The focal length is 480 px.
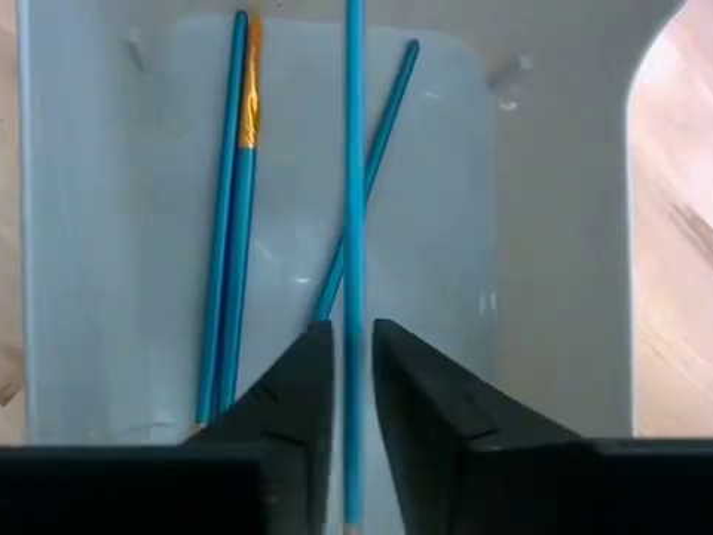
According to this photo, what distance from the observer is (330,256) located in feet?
0.551

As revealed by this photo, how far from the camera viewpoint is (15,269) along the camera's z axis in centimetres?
13.8

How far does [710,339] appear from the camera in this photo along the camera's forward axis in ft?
0.704

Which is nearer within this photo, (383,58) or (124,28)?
(124,28)

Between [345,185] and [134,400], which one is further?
[345,185]

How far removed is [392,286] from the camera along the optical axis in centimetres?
17.4

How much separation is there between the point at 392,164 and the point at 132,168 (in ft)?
0.287

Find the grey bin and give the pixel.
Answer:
[557, 223]

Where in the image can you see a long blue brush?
[354,177]

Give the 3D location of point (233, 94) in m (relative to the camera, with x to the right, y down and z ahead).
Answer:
(-0.041, -0.057, 0.157)

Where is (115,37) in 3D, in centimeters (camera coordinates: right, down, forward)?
(-7.5, -7.1, 14.4)

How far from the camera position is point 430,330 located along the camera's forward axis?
0.178 metres

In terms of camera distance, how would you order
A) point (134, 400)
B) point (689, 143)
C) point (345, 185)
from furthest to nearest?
1. point (689, 143)
2. point (345, 185)
3. point (134, 400)

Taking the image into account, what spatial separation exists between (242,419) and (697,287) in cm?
21.6

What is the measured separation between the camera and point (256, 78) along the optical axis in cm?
16.0

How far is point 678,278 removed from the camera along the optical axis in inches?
8.27

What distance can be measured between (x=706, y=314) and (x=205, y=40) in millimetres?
224

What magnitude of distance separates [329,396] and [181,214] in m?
0.102

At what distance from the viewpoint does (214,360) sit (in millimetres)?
155
